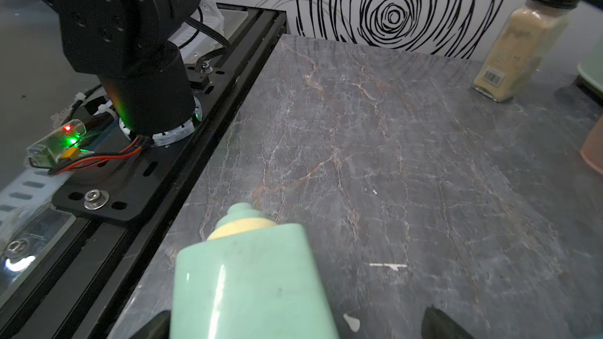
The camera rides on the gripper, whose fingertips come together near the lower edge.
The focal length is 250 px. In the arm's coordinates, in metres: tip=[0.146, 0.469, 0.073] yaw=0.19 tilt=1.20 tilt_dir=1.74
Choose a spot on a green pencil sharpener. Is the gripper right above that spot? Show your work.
Green pencil sharpener: pixel (253, 305)
Going straight down, the gripper lands at: (303, 321)
Gap right in the image ≈ -0.017 m
Gap up in the image ≈ 0.000 m
Image right, in the arm's axes = (cos(yaw), sin(yaw)) = (cos(0.19), sin(0.19)) = (0.982, 0.189)
Image up, in the arm's axes = (-sin(yaw), cos(yaw)) = (-0.189, 0.982)
Move = gap right * image right + gap up * image up = -0.017 * (0.982, 0.189) + 0.000 * (-0.189, 0.982) = (-0.017, -0.003) m
Goal = tip + move = (0.146, 0.469) + (-0.017, -0.003) = (0.129, 0.466) m
Length of the move = sqrt((-0.017)^2 + (-0.003)^2) = 0.017 m
Lined up (within 0.02 m)? 0.017 < 0.02, so yes
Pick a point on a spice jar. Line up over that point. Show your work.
Spice jar: pixel (515, 50)
Going straight down, the gripper lands at: (303, 321)
Gap right in the image ≈ 0.226 m
Gap up in the image ≈ 0.251 m
Image right, in the arm's axes = (cos(yaw), sin(yaw)) = (cos(0.19), sin(0.19)) = (0.982, 0.189)
Image up, in the arm's axes = (-sin(yaw), cos(yaw)) = (-0.189, 0.982)
Move = gap right * image right + gap up * image up = 0.226 * (0.982, 0.189) + 0.251 * (-0.189, 0.982) = (0.174, 0.289) m
Goal = tip + move = (0.146, 0.469) + (0.174, 0.289) = (0.320, 0.758) m
Length of the move = sqrt(0.174^2 + 0.289^2) = 0.337 m
Lined up to begin with (within 0.02 m)? 0.337 >= 0.02, so no
